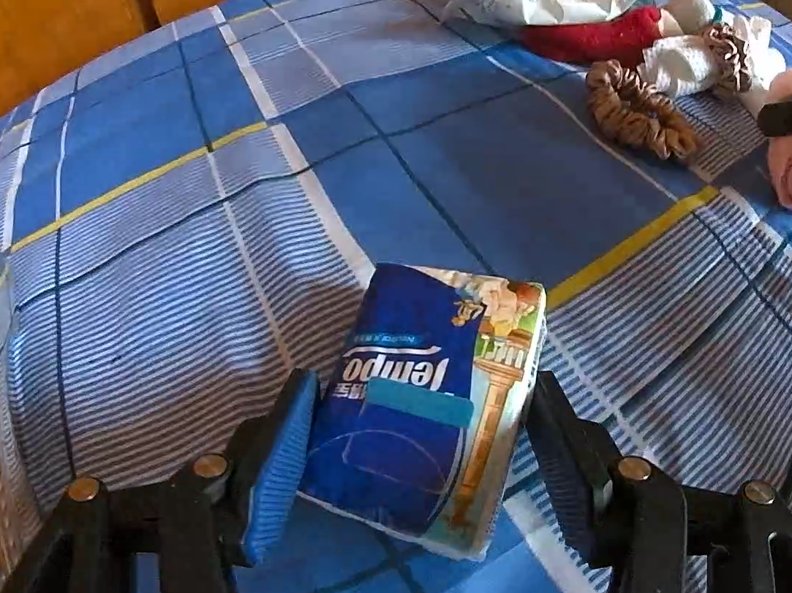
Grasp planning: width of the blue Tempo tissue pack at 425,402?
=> 4.7 centimeters
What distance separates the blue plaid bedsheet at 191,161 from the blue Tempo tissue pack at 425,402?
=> 17.9 centimeters
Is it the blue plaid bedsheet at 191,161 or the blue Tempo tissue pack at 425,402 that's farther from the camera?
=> The blue plaid bedsheet
